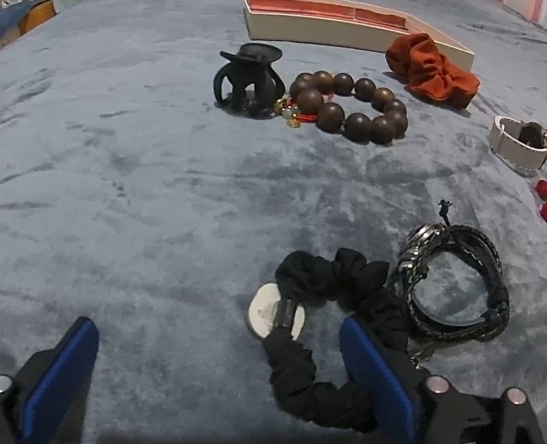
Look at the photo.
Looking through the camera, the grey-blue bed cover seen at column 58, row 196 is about 149mm away.
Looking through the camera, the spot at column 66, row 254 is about 126mm away.
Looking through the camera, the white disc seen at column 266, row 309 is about 114mm away.
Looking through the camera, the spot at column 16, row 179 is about 155mm away.
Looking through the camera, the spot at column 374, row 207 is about 170mm away.
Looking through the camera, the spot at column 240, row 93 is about 208mm away.
